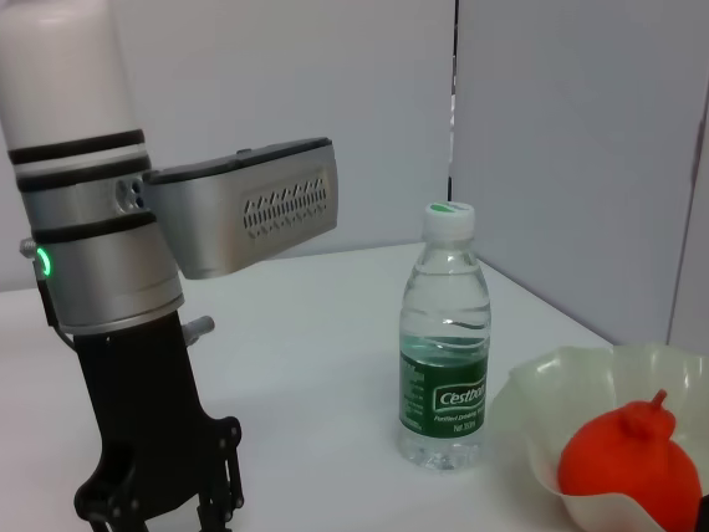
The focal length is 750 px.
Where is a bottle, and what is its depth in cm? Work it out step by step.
Location: (444, 322)
Edges: (436, 468), (452, 203)
Apparent size = sqrt((452 - 436)**2 + (468 - 203)**2) = 265 px
Real size ~ 17.9 cm
Depth = focal length * real size / apparent size = 750 * 17.9 / 265 = 50.7 cm
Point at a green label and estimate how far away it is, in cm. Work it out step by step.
Location: (442, 398)
Edges: (401, 394), (484, 399)
Apparent size = sqrt((484 - 401)**2 + (399 - 394)**2) = 83 px
Real size ~ 5.5 cm
Depth = focal length * real size / apparent size = 750 * 5.5 / 83 = 49.7 cm
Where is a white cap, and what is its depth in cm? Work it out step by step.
Location: (447, 220)
Edges: (424, 221), (474, 221)
Apparent size = 474 - 424 = 50 px
Real size ~ 3.0 cm
Depth = focal length * real size / apparent size = 750 * 3.0 / 50 = 45.0 cm
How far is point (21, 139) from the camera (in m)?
0.309
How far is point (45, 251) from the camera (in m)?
0.326
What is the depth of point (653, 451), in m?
0.431
